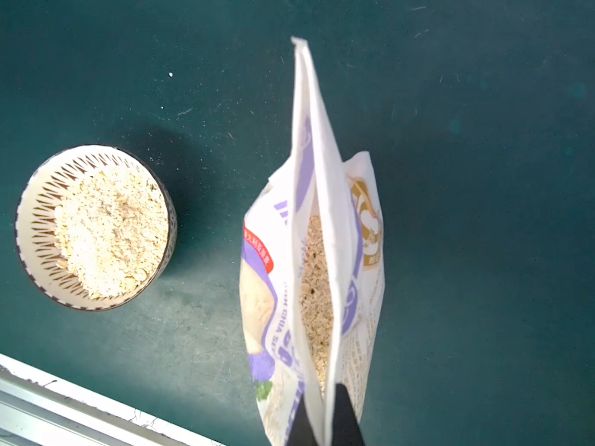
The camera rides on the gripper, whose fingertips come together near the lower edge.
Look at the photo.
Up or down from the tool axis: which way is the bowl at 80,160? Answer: Shift up.
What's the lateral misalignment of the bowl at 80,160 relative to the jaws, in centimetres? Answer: 18.1 centimetres left, more or less.
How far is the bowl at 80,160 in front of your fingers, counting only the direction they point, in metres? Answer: About 0.163 metres, forward only.
